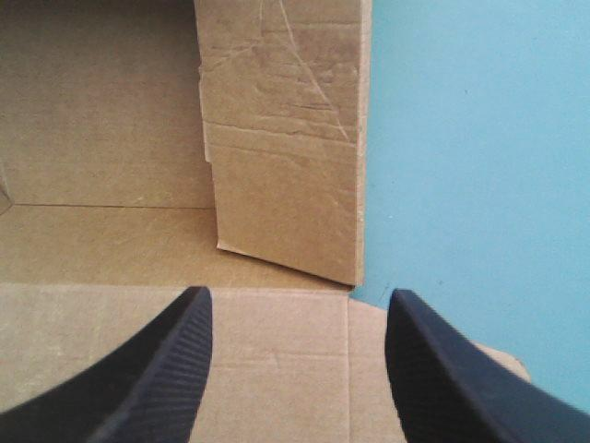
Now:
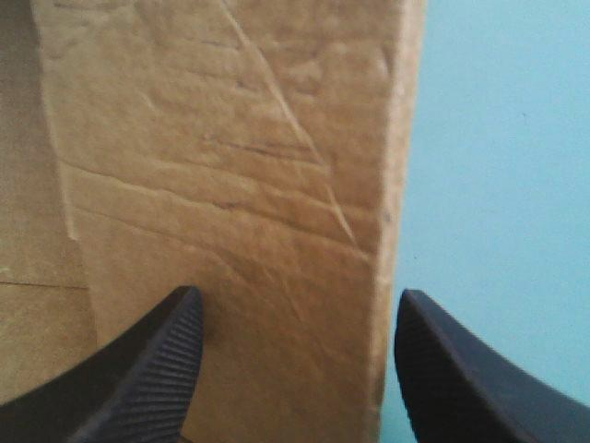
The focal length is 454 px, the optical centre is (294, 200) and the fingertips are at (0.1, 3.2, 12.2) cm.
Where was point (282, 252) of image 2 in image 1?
[318, 150]
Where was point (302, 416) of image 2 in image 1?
[328, 225]
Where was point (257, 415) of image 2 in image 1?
[307, 233]
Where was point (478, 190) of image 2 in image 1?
[434, 140]
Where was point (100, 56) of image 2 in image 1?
[232, 70]
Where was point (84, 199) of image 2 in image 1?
[216, 139]
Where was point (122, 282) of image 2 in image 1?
[234, 180]
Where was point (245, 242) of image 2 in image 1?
[301, 148]
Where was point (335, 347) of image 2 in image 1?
[342, 188]
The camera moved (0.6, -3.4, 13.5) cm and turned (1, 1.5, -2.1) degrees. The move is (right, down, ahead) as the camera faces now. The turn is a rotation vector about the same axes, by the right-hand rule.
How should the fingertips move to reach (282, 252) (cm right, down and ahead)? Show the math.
Same point in image 1: (318, 150)
Lens distortion: small
Without the rotation = (318, 150) rotated by (-1, -1.5, 2.1) degrees = (308, 159)
Disparity in y = 159 - 252 = -93 px
Pixels from centre = 159 - 200 = -41 px
Depth = (focal length * move down - pixels from centre * move ahead) / disparity = (454 * (-3.4) - (-41) * 13.5) / (-93) = (-1543.6 - (-553.5)) / (-93) = -990.1 / (-93) = 10.6 cm
Right of the camera = (x - centre x) * depth / focal length = (282 - 294) * 10.6 / 454 = -0.3 cm
Down from the camera = (y - centre y) * depth / focal length = (252 - 200) * 10.6 / 454 = 1.2 cm
From the fingertips = (right, down, depth) - fingertips = (-0.3, 1.2, 10.6) - (0.1, 3.2, 12.2) = (-0.4, -2.0, -1.6) cm
Would closing now pinch that exact spot? no
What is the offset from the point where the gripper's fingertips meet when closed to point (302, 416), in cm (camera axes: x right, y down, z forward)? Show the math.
Same point in image 1: (328, 225)
Lens distortion: small
Without the rotation = (328, 225) rotated by (-1, -1.5, 2.1) degrees = (315, 234)
Disparity in y = 234 - 416 = -182 px
Pixels from centre = 234 - 200 = 34 px
Depth = (focal length * move down - pixels from centre * move ahead) / disparity = (454 * (-3.4) - 34 * 13.5) / (-182) = (-1543.6 - 459) / (-182) = -2002.6 / (-182) = 11.0 cm
Right of the camera = (x - centre x) * depth / focal length = (302 - 294) * 11.0 / 454 = 0.2 cm
Down from the camera = (y - centre y) * depth / focal length = (416 - 200) * 11.0 / 454 = 5.2 cm
From the fingertips = (right, down, depth) - fingertips = (0.2, 5.2, 11.0) - (0.1, 3.2, 12.2) = (0.1, 2.0, -1.2) cm
Would closing now pinch that exact spot? maybe
